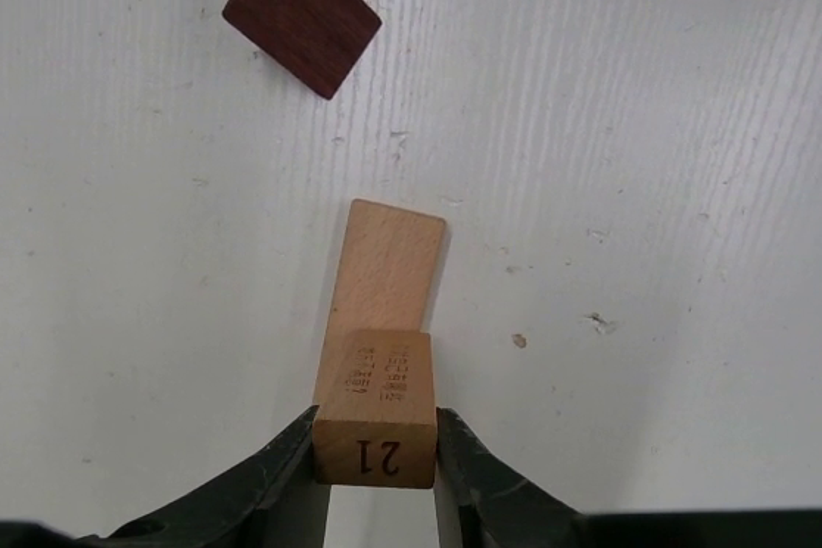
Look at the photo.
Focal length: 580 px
State the distance between the gripper fingertips and the dark reddish-brown cube. (Unit: centimeters) Tell me briefly. -> Around 11.4 centimeters to the dark reddish-brown cube.
